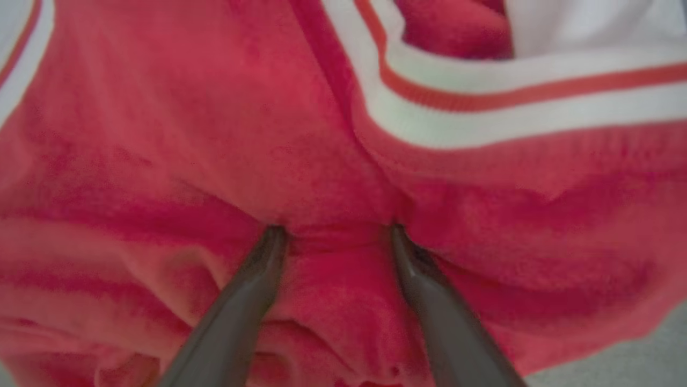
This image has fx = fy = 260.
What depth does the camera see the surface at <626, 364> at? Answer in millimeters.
105
